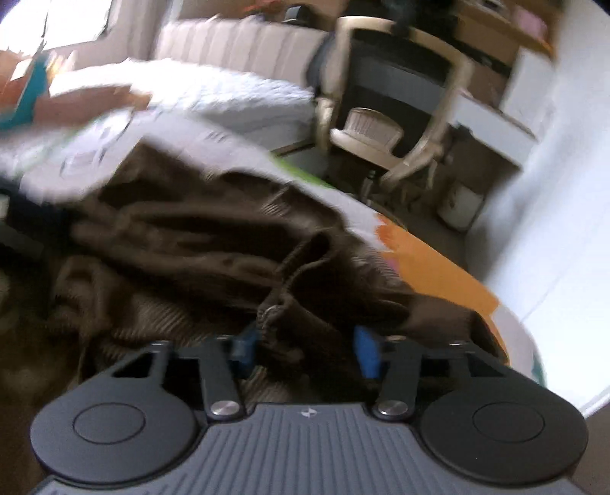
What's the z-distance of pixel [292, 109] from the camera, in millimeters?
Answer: 748 millimeters.
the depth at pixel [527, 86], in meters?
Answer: 0.867 meters.
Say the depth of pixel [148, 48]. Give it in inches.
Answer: 66.1 inches.
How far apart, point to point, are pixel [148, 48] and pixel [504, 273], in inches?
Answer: 125.2 inches.
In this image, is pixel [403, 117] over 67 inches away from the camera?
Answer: No.
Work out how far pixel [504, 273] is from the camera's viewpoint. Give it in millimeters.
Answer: 1017 millimeters.
